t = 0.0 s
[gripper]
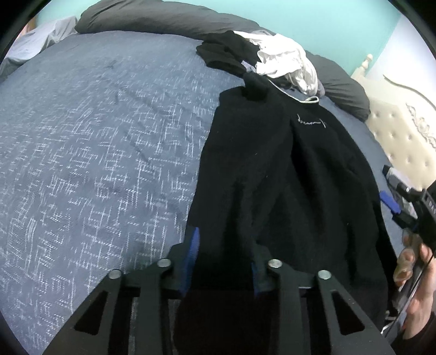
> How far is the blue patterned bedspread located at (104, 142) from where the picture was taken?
5 inches
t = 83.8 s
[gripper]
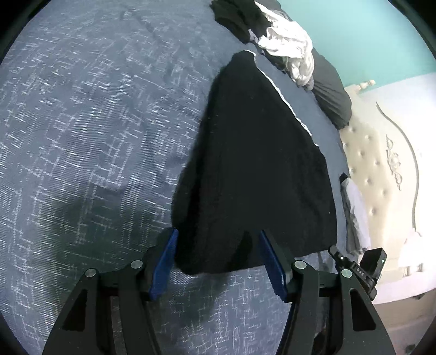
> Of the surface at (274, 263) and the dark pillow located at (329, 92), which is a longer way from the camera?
The dark pillow located at (329, 92)
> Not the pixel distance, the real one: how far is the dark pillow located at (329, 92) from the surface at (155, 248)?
42 inches
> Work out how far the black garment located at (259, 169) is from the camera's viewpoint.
7 inches
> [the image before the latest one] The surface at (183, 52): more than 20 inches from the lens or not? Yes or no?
No
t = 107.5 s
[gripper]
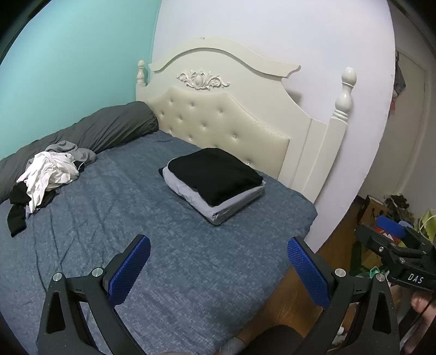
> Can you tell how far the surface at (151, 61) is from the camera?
40 inches
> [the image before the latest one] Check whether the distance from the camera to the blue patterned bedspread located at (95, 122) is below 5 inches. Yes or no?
Yes
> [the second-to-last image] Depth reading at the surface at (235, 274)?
6 inches
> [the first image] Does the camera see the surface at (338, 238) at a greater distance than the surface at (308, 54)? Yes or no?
No
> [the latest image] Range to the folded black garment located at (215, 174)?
20 inches
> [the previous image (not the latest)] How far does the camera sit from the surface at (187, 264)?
4 inches
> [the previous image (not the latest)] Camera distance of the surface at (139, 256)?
4 inches
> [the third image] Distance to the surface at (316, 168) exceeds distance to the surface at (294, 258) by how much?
18 inches
